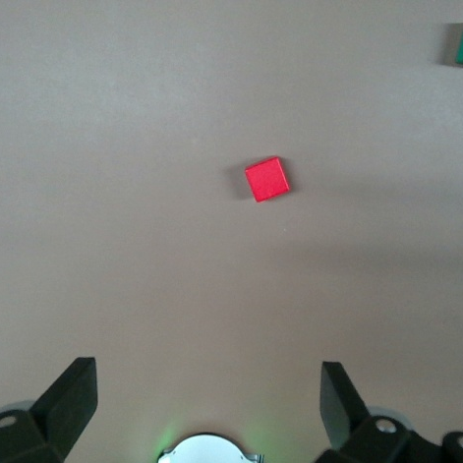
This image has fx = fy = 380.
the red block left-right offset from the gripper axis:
58 mm right.
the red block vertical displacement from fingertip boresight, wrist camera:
110 mm up.
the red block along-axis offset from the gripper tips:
377 mm.
